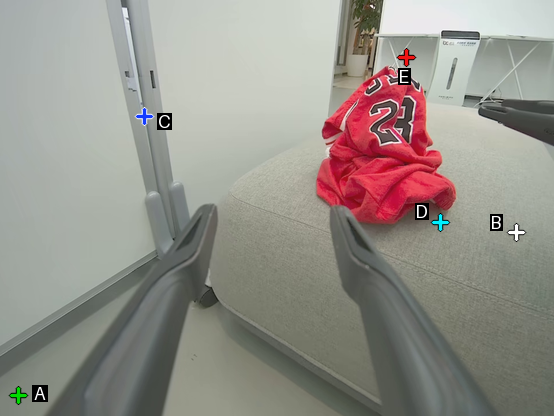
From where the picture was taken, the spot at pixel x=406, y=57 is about 299 cm away.
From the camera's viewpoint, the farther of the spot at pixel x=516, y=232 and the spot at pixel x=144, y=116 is the spot at pixel x=144, y=116.
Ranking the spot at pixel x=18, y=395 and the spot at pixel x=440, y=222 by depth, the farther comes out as the spot at pixel x=18, y=395.
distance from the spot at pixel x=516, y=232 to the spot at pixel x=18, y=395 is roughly 78 cm
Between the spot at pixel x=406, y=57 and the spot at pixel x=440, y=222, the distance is 332 cm.
